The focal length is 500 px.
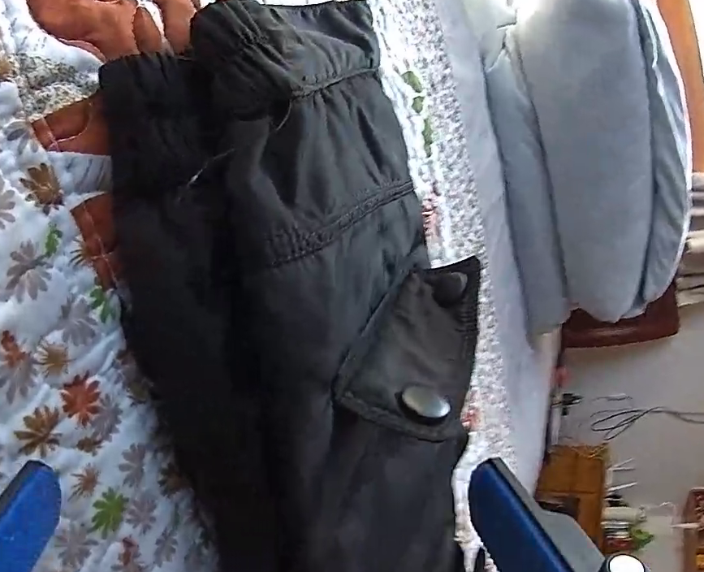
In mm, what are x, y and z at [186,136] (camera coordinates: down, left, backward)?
(-40, 43, -123)

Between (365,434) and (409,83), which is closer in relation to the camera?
(365,434)

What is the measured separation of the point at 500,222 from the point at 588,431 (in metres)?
1.917

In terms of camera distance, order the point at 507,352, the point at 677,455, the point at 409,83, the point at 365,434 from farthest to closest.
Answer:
the point at 677,455
the point at 507,352
the point at 409,83
the point at 365,434

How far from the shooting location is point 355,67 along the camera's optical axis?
19.4cm

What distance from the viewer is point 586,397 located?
2258 millimetres

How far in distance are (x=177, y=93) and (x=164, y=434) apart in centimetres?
10.4

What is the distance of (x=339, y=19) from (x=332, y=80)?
0.169 ft

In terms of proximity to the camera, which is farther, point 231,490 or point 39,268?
point 231,490

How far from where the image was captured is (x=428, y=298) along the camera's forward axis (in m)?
0.229

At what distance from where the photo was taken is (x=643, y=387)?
2.136m

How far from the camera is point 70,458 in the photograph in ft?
0.358

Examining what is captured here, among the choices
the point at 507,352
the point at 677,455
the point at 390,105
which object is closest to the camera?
the point at 390,105

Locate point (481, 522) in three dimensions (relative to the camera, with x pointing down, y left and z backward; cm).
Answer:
(5.3, -3.2, -10.4)

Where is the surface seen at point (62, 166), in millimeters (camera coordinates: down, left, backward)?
(-33, 74, -113)

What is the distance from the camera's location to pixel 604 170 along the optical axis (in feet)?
2.795

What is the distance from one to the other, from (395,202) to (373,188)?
0.109 ft

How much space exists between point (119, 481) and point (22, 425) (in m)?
0.039

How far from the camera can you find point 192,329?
127 millimetres

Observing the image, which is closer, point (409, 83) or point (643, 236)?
point (409, 83)

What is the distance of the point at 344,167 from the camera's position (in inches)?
6.43

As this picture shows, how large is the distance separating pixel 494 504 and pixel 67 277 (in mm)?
118

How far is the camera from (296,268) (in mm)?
129
